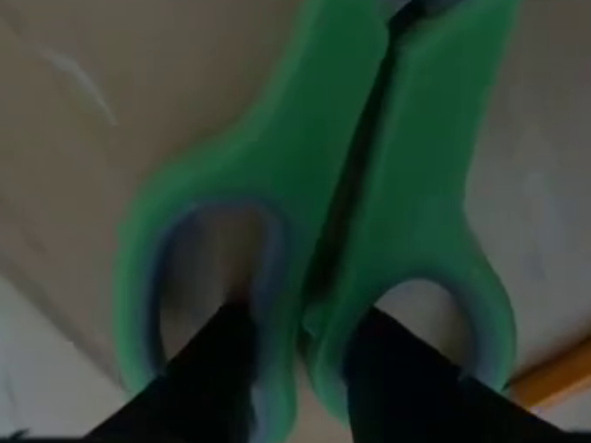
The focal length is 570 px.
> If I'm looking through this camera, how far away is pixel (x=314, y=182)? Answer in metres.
0.094
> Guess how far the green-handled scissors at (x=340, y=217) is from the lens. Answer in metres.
0.100
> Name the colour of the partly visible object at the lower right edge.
It is orange.
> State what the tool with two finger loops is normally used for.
Cutting paper or similar materials.
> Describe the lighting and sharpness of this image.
The image is dim and somewhat blurry.
